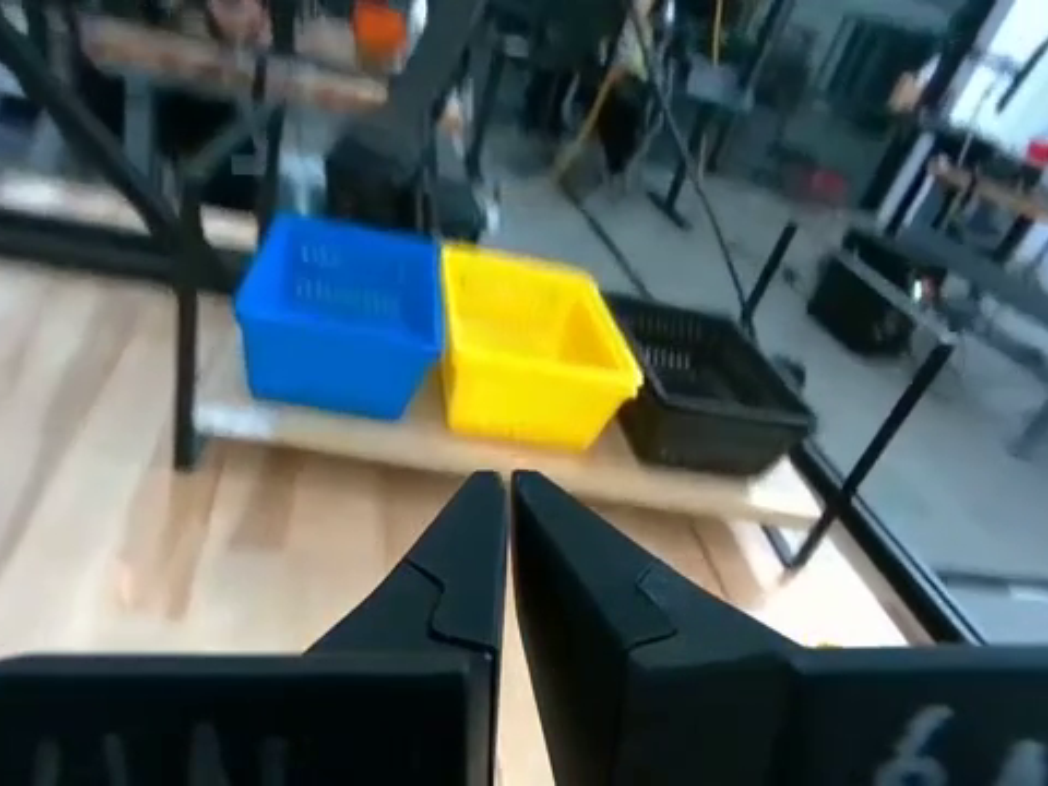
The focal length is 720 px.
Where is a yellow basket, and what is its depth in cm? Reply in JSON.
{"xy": [542, 372], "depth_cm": 39.7}
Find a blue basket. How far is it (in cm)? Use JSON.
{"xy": [339, 302], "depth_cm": 51.9}
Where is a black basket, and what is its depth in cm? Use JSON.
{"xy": [717, 415], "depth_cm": 42.2}
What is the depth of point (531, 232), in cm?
346.7
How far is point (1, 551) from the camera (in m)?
0.338
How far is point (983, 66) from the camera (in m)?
3.304
